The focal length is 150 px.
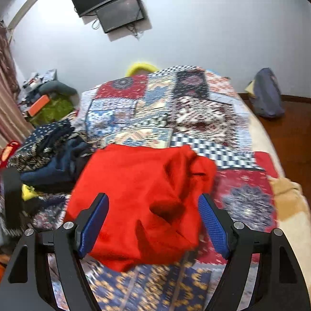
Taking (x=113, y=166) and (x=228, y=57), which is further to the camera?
(x=228, y=57)

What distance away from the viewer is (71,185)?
399mm

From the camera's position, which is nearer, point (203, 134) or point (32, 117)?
point (203, 134)

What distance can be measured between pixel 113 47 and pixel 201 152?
136.6cm

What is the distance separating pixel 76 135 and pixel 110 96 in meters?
0.27

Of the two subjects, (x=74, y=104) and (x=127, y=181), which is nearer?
(x=127, y=181)

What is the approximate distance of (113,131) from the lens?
59.4 centimetres

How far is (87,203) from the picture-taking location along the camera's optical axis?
237mm

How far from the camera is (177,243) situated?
0.17m

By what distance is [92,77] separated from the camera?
1363mm

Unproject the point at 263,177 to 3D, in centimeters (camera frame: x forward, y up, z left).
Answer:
(26.3, -4.7, -24.4)

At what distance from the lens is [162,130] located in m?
0.41

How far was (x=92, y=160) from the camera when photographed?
30.2 centimetres

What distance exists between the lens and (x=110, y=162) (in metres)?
0.28

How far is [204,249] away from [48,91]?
1.80 metres

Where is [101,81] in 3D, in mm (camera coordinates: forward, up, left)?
(1395, 812, 585)

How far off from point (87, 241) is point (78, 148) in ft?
1.46
